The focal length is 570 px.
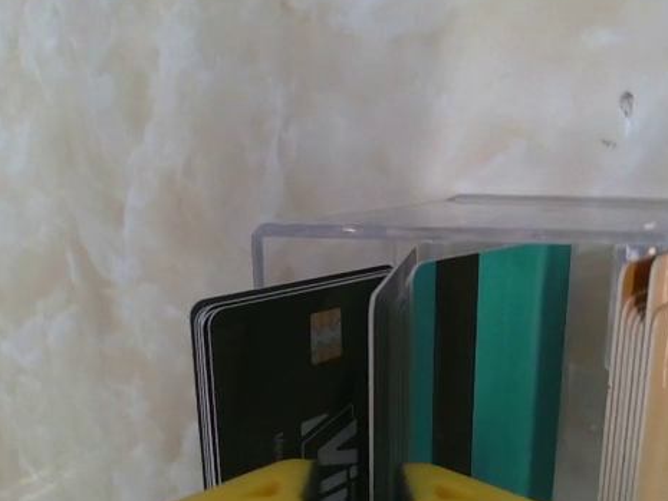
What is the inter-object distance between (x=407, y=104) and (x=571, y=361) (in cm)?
8.3

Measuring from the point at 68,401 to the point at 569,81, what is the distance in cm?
23.9

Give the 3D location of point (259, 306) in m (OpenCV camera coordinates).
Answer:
(-0.014, 0.010, 0.105)

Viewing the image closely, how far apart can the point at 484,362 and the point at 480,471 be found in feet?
0.078

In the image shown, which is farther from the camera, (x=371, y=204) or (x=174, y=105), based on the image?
(x=174, y=105)

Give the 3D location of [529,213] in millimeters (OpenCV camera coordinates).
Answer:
(51, -10, 148)

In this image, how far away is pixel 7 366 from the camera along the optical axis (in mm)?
273

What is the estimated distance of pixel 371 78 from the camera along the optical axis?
0.538 feet

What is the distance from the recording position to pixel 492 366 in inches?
4.46

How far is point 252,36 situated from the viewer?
181 mm

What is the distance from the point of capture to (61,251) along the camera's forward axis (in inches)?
9.49

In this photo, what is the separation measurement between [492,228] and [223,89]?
10.1 cm

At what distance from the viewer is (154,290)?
218 mm

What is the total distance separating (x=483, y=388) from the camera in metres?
0.113

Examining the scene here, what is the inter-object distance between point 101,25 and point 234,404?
0.167 metres

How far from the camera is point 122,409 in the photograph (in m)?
0.238

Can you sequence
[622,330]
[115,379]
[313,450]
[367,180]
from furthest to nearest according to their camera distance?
[115,379] → [367,180] → [313,450] → [622,330]

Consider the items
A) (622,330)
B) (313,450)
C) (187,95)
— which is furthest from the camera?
(187,95)

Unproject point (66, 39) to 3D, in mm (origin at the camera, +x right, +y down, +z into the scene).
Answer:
(-101, -79, 220)

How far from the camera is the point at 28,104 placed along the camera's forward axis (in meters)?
0.236

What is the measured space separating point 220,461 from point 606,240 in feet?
0.331

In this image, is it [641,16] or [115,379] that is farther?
[115,379]

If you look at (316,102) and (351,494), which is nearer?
(351,494)
